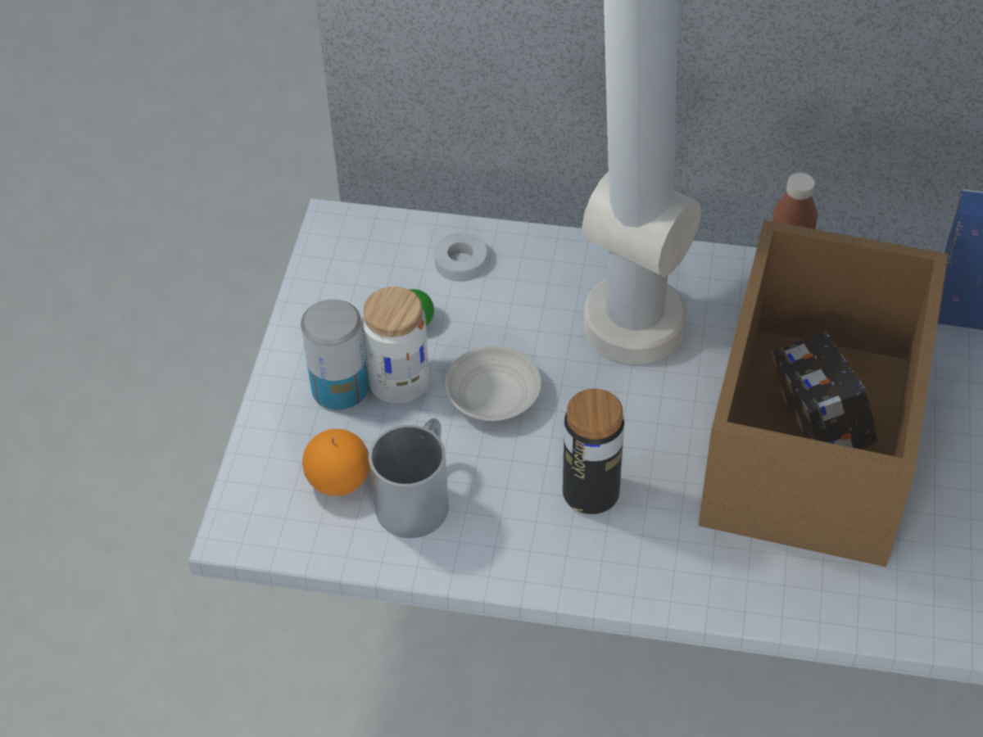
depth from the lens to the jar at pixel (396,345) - 182 centimeters.
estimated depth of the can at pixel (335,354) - 183 centimeters.
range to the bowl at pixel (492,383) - 192 centimeters.
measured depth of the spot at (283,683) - 241 centimeters.
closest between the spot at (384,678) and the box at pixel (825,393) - The box at pixel (825,393).
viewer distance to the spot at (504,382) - 192 centimeters.
